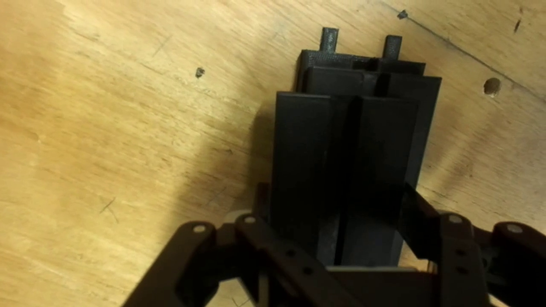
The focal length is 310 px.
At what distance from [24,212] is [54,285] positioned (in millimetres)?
55

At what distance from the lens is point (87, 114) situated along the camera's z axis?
0.17 metres

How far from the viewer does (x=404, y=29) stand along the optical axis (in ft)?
0.55

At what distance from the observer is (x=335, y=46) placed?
169 millimetres

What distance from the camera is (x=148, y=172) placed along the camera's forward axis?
0.607 feet

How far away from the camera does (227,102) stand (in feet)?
0.57

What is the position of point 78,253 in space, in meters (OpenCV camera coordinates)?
(-0.124, 0.062, 0.199)

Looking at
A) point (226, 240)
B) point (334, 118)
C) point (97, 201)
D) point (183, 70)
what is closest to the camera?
point (226, 240)

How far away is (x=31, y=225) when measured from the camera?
19.1 centimetres

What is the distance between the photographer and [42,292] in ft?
0.68

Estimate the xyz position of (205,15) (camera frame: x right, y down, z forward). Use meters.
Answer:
(-0.036, -0.072, 0.161)

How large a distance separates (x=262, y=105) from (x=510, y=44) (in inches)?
5.61

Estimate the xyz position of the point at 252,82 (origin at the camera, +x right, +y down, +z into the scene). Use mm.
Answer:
(-12, -40, 173)

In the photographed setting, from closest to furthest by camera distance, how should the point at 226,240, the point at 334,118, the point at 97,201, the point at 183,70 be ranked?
the point at 226,240 < the point at 334,118 < the point at 183,70 < the point at 97,201

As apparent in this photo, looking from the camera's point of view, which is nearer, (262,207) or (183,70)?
(262,207)

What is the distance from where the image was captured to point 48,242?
0.641 ft

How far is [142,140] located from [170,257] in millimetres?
100

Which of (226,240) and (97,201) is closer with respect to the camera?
(226,240)

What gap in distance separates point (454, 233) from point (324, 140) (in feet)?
0.20

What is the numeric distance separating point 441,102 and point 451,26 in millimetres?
41

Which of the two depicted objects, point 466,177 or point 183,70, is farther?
point 466,177

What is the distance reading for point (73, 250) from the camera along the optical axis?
0.650 feet

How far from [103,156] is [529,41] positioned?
0.25 meters
